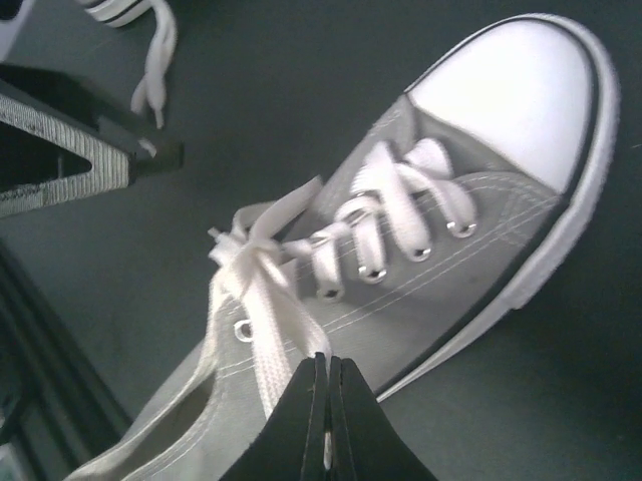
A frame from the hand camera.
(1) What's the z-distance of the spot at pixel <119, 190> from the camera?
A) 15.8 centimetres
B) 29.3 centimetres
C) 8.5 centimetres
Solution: B) 29.3 centimetres
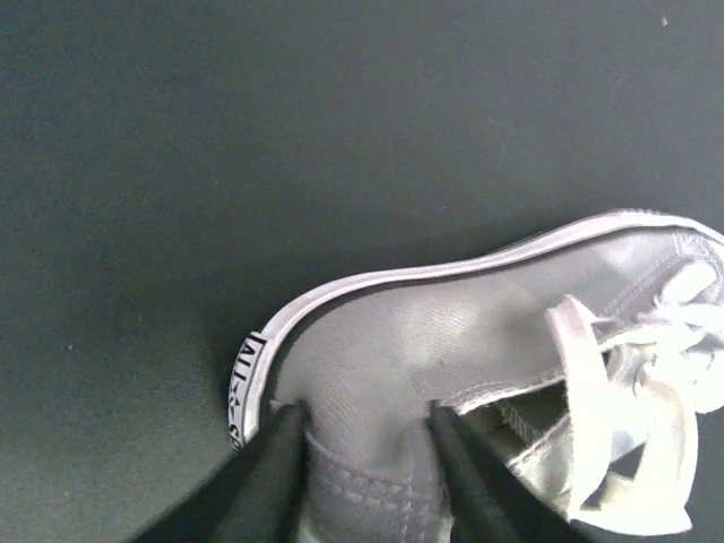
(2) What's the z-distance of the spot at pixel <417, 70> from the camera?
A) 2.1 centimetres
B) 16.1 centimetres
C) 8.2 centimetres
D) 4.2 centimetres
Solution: B) 16.1 centimetres
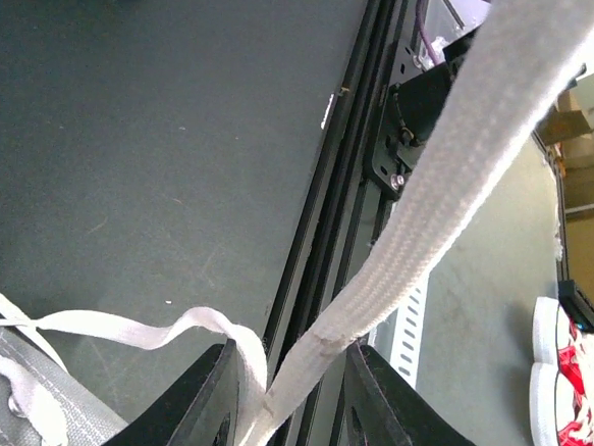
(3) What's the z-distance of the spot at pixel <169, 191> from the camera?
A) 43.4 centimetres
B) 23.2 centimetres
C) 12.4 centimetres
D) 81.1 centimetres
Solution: B) 23.2 centimetres
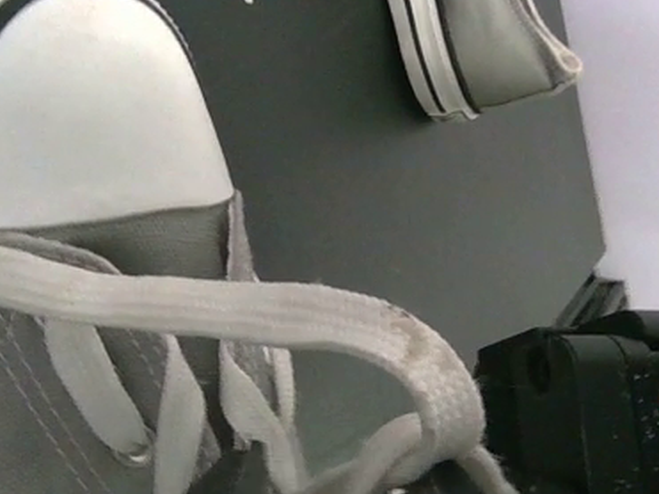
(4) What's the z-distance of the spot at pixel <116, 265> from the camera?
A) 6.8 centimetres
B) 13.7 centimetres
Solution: B) 13.7 centimetres
